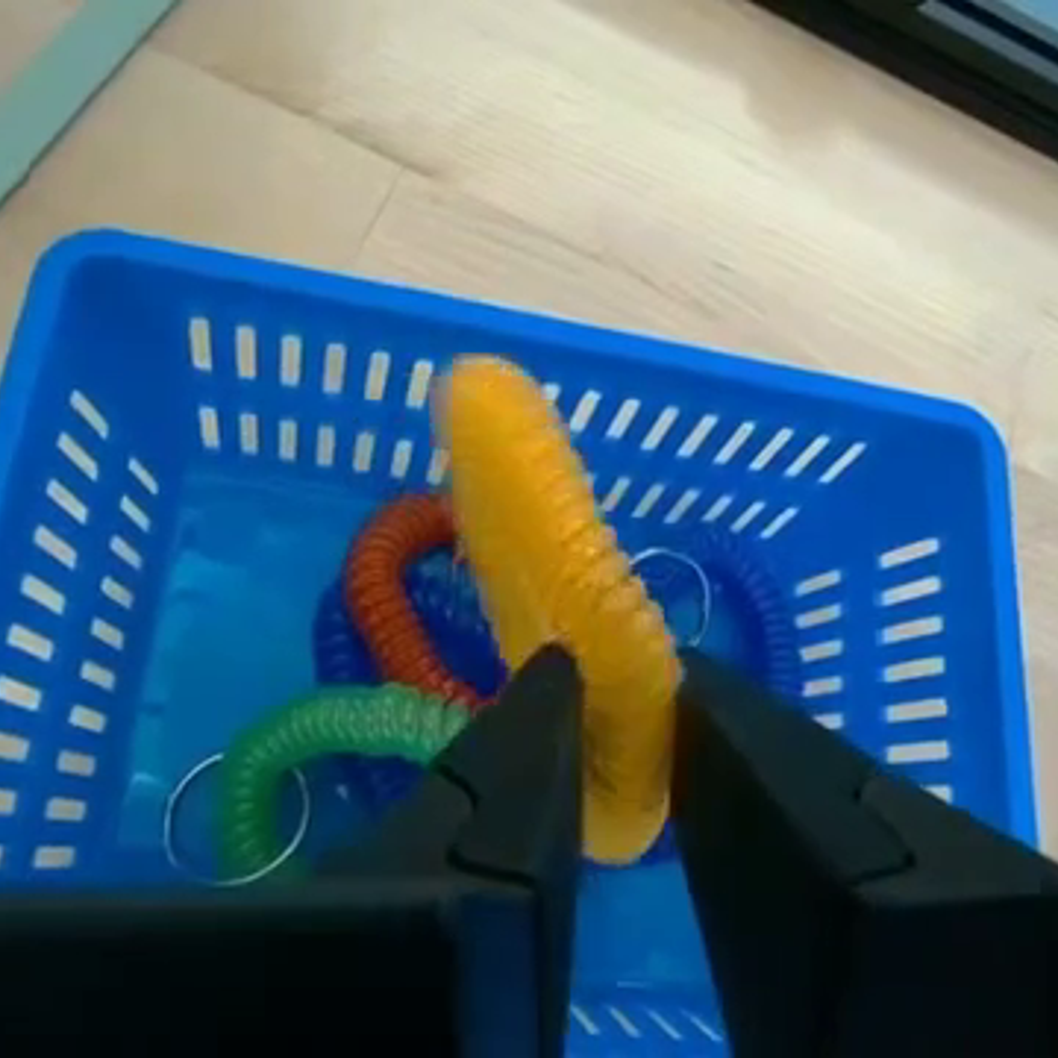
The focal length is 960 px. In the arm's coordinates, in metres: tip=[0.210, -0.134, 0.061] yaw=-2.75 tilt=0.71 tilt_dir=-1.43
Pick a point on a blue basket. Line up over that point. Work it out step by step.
Blue basket: at (198, 592)
Where the gripper would land: (634, 688)
Error right in the picture ≈ -0.059 m
Error up in the picture ≈ 0.027 m
Picture right, in the arm's axes = (cos(yaw), sin(yaw)) = (cos(-2.75), sin(-2.75)) = (-0.924, -0.382)
Picture up, in the arm's axes = (-sin(yaw), cos(yaw)) = (0.382, -0.924)
Move = error right * picture right + error up * picture up = -0.059 * (-0.924, -0.382) + 0.027 * (0.382, -0.924) = (0.065, -0.002) m
Goal = tip + move = (0.210, -0.134) + (0.065, -0.002) = (0.275, -0.136) m
Distance to move = sqrt(0.065^2 + (-0.002)^2) = 0.065 m
Lined up already (within 0.02 m)? 0.065 >= 0.02, so no
